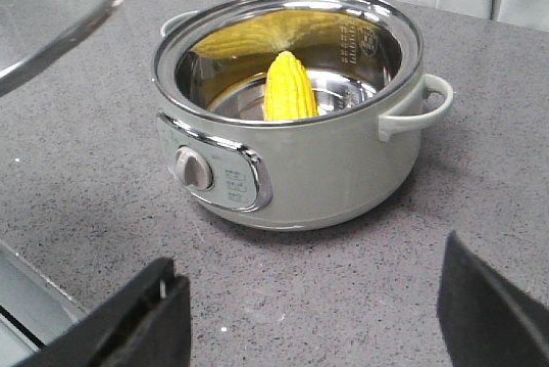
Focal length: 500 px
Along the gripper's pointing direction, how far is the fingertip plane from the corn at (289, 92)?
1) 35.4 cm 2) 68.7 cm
1)

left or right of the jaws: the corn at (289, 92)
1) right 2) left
2)

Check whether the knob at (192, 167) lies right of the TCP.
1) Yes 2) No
2)

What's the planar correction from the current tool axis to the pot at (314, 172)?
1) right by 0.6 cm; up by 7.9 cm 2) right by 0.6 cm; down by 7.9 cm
2)

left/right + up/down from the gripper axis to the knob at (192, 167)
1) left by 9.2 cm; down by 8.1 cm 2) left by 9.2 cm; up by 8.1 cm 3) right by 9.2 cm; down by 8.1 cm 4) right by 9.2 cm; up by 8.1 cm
1)

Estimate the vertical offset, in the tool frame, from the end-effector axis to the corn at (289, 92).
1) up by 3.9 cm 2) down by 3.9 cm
2)

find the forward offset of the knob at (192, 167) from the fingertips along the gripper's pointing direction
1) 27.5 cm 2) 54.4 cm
1)

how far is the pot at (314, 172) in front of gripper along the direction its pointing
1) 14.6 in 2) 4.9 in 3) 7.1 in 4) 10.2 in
4)

